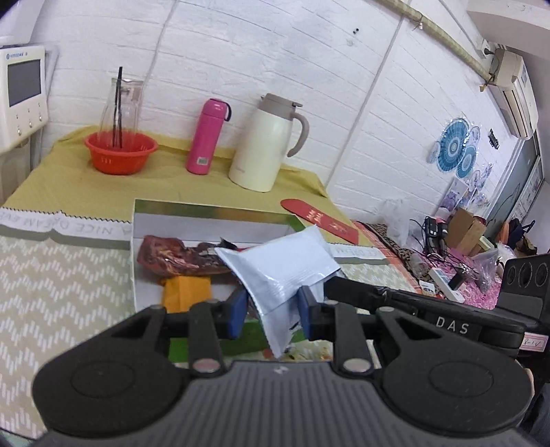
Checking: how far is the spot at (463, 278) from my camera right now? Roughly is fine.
roughly 76 centimeters
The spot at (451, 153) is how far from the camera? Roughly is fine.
roughly 110 centimeters
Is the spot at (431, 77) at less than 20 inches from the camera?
nope
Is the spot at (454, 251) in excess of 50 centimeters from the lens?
yep
